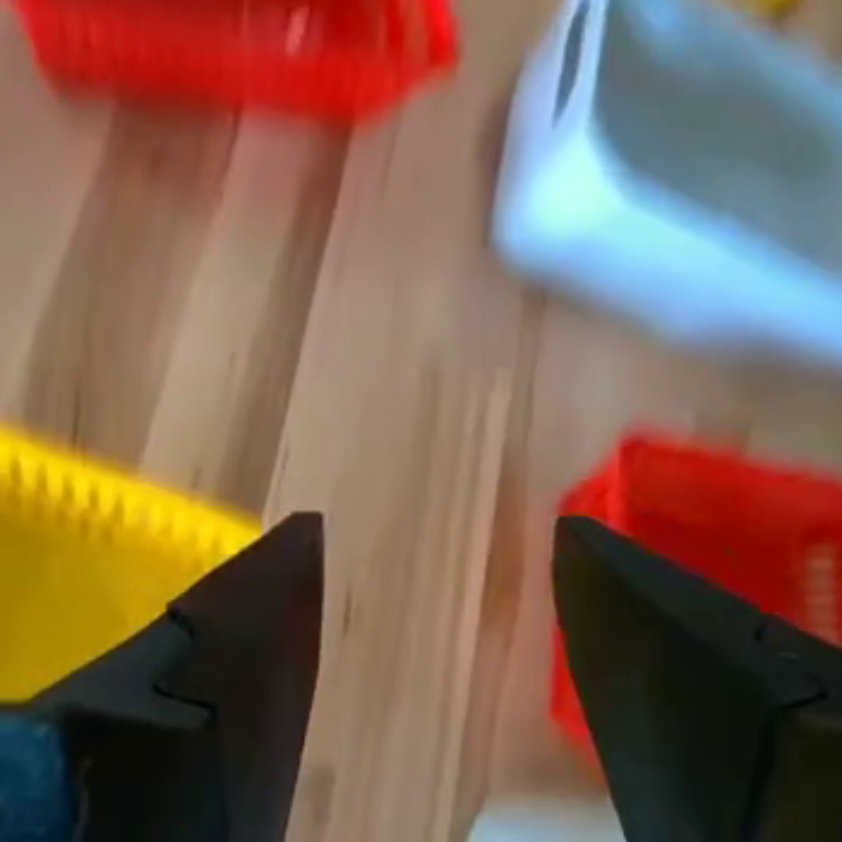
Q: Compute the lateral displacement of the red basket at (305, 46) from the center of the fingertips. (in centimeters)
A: Left: 3.6 cm.
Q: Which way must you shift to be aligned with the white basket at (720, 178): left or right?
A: Right.
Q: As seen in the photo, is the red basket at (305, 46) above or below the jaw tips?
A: Above.
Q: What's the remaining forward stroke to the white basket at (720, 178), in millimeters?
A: 313 mm.
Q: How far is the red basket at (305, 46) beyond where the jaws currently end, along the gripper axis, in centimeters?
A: 18.8 cm.
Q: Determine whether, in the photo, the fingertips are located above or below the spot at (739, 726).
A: Above.
